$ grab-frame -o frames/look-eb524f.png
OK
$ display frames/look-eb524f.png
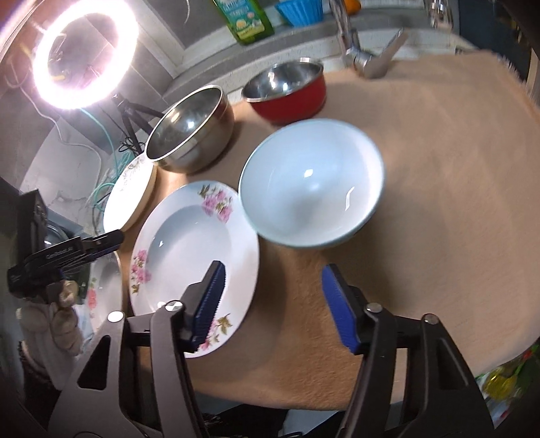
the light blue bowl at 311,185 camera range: 18.7 centimetres
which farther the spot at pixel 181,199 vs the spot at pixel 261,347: the spot at pixel 181,199
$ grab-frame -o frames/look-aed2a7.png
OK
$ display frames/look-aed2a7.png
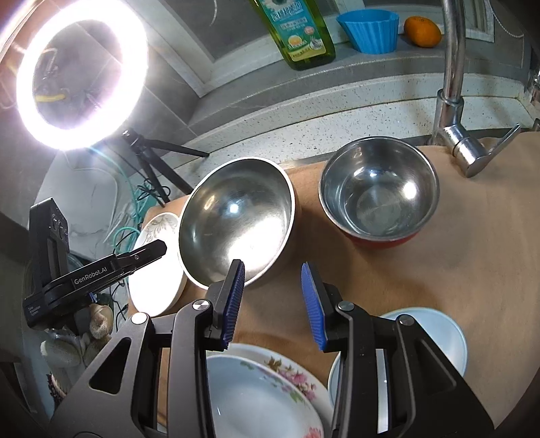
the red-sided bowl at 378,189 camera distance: 19.3 centimetres
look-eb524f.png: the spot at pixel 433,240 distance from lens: 13.7 centimetres
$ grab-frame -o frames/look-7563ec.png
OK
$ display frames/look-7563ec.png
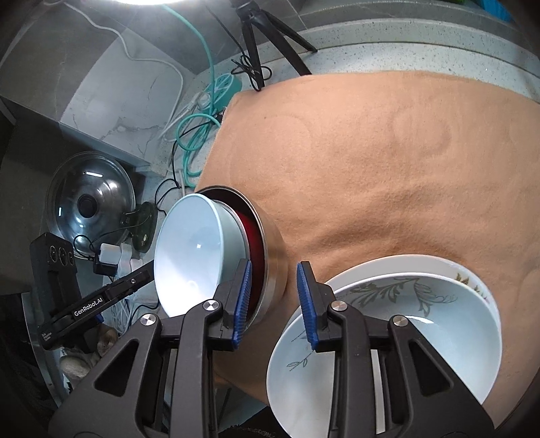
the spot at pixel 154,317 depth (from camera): 6.5 centimetres
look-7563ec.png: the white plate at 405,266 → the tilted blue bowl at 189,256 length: 17.2 centimetres
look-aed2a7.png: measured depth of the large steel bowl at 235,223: 24.5 centimetres
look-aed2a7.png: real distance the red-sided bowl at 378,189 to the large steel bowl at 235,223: 16.4 centimetres
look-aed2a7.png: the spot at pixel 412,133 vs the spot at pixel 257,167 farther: the spot at pixel 412,133
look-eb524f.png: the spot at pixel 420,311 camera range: 12.1 centimetres
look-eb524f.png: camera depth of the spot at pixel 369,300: 14.2 centimetres
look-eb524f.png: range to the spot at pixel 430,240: 13.9 centimetres
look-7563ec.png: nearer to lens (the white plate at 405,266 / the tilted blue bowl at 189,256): the white plate
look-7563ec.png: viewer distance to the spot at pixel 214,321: 7.2 centimetres
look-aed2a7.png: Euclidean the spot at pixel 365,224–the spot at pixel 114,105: 37.3 centimetres
